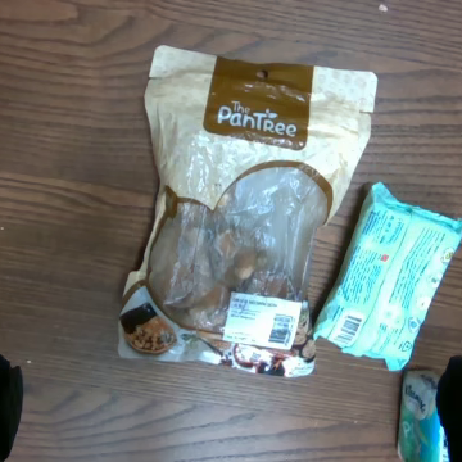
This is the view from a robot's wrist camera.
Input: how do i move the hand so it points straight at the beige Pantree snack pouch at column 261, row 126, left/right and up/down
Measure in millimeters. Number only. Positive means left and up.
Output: -30, 13
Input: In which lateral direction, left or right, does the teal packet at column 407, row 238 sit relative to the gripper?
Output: right
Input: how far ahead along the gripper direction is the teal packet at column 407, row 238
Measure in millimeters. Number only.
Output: 190
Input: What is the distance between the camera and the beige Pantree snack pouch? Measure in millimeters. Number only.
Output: 280
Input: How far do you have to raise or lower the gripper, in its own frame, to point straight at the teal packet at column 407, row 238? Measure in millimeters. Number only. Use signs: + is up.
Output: -60
